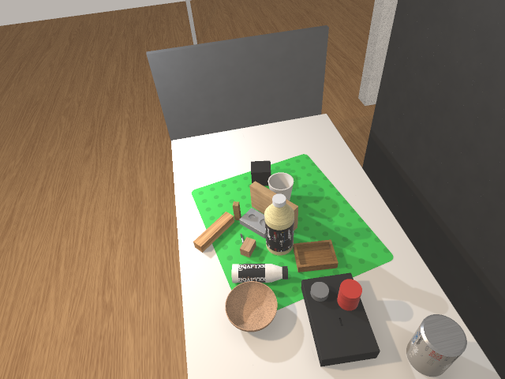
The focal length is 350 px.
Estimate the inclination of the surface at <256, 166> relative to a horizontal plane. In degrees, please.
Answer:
0°
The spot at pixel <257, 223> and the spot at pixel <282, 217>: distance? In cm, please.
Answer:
15.0 centimeters
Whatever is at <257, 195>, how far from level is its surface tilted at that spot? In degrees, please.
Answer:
89°
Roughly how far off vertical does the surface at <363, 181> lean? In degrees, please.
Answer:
90°
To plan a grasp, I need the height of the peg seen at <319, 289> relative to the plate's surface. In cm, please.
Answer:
1.6 centimeters
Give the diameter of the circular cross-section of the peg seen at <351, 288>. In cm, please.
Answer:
4.3 centimeters
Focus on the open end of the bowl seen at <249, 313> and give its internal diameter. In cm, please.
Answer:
10.8 centimeters
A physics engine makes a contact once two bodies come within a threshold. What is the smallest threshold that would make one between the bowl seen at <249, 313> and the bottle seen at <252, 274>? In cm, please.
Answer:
1.2 centimeters
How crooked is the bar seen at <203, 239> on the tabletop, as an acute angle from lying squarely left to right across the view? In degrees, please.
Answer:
51°
